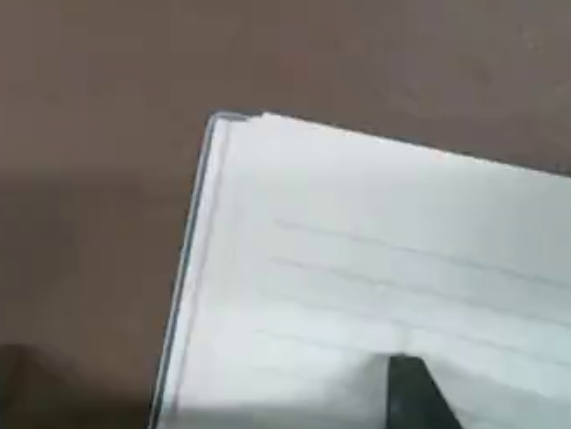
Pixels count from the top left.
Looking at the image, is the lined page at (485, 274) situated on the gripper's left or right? Right, I think.
